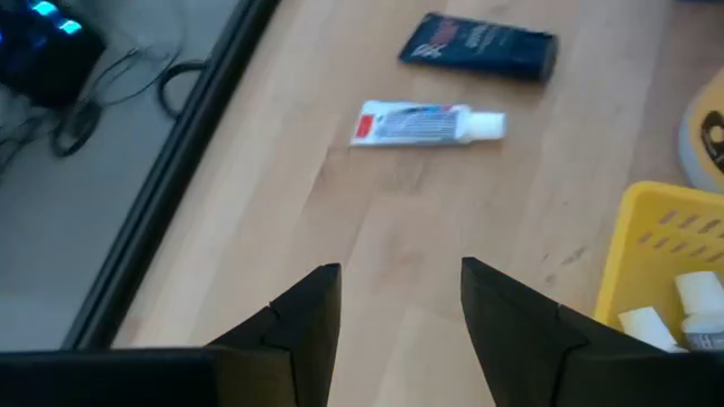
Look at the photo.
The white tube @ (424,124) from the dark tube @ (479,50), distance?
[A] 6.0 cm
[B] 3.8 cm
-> [A]
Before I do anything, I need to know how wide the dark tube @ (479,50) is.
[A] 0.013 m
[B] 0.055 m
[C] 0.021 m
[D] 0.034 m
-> [D]
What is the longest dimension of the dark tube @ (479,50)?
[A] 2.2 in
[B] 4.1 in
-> [B]
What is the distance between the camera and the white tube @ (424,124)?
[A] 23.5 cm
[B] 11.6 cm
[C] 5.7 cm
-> [A]
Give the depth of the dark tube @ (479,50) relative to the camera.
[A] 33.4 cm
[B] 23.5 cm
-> [B]
